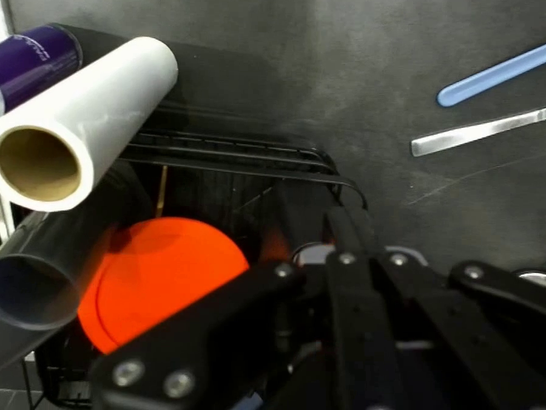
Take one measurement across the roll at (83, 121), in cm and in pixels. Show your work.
Physical size: about 5.2 cm
Endpoints: (60, 82), (110, 164)
Size in the image = sqrt((110 - 60)^2 + (164 - 82)^2) = 96 px
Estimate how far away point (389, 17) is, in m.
0.37
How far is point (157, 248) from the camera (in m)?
0.40
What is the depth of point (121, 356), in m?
0.09
